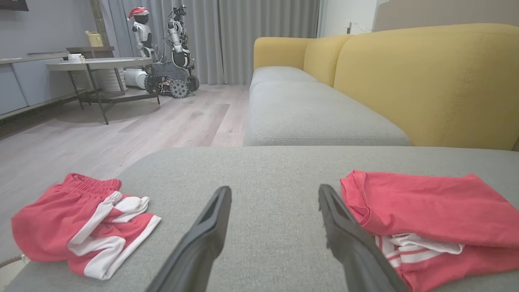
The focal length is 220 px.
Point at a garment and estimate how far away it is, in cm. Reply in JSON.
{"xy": [84, 226], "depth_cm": 23.6}
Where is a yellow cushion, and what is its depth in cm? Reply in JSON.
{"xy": [451, 80], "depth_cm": 63.2}
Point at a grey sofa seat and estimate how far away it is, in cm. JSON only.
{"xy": [276, 279], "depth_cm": 23.2}
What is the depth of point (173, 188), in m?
0.366
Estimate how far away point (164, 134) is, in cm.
159.1
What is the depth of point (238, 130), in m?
1.709
